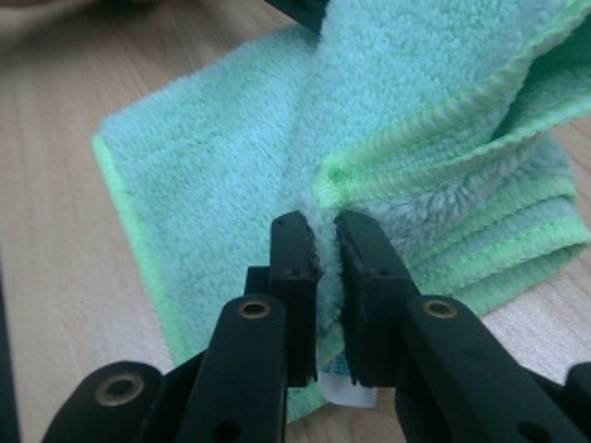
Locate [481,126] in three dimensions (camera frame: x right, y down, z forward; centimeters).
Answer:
(4.2, -2.1, 9.1)

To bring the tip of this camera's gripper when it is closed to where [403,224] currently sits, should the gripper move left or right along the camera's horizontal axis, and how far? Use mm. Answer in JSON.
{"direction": "right", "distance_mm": 19}

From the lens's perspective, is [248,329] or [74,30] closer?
[248,329]

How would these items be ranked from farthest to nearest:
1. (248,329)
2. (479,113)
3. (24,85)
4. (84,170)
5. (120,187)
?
(24,85), (84,170), (120,187), (479,113), (248,329)

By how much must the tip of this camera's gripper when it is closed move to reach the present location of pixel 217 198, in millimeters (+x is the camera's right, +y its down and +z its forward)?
(-30, -14, 12)

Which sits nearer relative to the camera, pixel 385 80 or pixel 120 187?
pixel 385 80

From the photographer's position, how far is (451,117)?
8.9 cm

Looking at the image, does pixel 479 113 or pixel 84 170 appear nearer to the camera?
pixel 479 113

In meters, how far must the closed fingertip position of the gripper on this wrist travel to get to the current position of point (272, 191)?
0.021

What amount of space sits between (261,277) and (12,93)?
210 mm

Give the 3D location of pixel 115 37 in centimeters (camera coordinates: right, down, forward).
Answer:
(-9.5, -9.7, 20.8)

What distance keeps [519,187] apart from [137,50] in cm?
18.5

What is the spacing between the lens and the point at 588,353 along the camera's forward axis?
10.1 centimetres

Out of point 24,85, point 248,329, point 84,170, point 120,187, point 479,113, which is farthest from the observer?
point 24,85

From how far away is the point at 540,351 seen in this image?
10.4cm

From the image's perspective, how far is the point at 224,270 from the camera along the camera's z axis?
0.108 metres

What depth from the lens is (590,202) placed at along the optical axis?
116 mm

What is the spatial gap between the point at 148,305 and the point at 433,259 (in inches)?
3.68

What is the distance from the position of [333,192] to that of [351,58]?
0.037 metres

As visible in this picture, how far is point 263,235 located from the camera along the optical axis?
11.0 centimetres

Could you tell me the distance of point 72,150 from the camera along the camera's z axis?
0.178 meters

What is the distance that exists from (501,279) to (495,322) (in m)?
0.010

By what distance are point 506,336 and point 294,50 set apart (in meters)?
0.120

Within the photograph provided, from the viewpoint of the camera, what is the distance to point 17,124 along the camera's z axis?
196mm

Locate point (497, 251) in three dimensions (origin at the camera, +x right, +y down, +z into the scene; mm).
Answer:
(45, 7, 90)

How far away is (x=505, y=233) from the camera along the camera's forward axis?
0.093 metres

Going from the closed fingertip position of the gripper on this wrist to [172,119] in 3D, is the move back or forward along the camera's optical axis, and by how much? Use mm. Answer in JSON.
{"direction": "forward", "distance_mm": 37}
